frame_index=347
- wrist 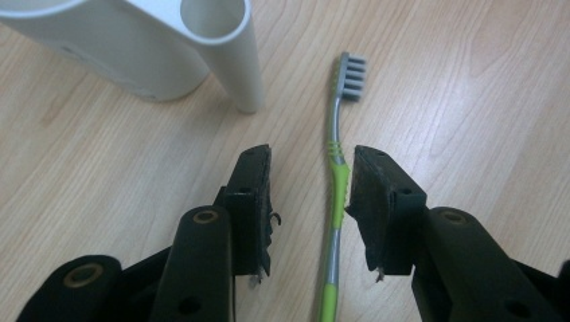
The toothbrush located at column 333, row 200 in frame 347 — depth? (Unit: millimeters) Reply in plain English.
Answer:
The toothbrush located at column 333, row 200 in frame 347 sits about 172mm away.
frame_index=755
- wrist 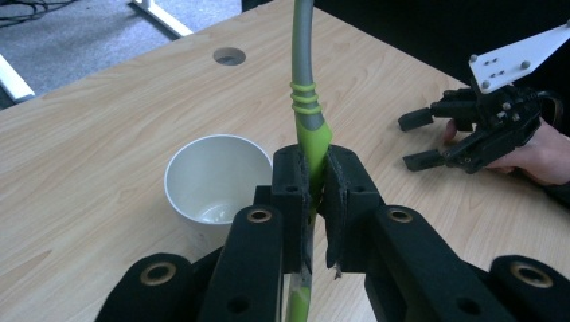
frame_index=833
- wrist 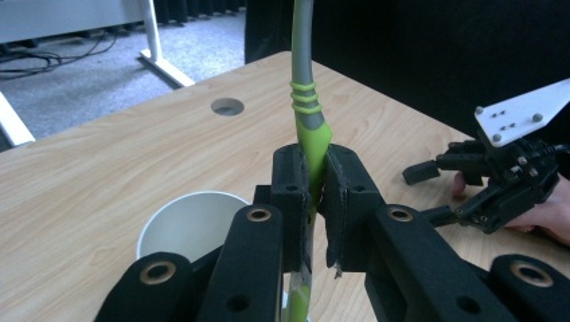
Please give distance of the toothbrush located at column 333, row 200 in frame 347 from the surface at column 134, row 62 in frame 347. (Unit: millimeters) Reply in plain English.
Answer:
My estimate is 124mm.
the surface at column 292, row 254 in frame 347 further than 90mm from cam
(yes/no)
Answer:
Yes
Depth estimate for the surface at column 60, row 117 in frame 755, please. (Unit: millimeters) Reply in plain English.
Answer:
The depth is 338mm.
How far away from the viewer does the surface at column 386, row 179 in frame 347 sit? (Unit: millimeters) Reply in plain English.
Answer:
82mm from the camera.
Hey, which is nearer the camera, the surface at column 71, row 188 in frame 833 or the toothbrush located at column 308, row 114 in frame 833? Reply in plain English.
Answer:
The toothbrush located at column 308, row 114 in frame 833 sits closer.
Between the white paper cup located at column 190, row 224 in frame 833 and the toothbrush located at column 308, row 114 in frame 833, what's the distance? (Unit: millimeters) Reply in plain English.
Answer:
About 149mm apart.
